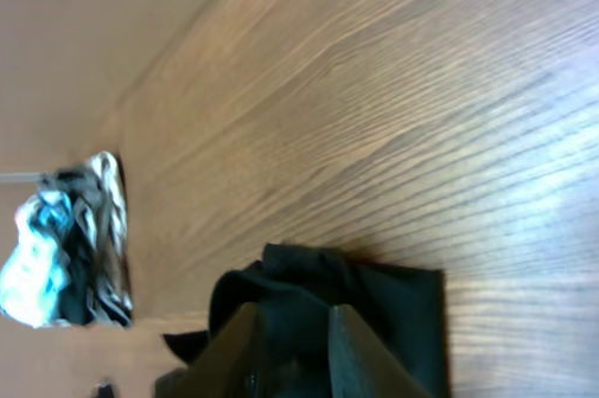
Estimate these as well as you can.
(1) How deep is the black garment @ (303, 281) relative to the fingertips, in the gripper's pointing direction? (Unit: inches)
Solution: 7.8 inches
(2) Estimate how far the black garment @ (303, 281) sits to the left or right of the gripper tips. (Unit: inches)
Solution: 0.2 inches to the right
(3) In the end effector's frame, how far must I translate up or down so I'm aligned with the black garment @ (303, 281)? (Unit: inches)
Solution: 5.8 inches down
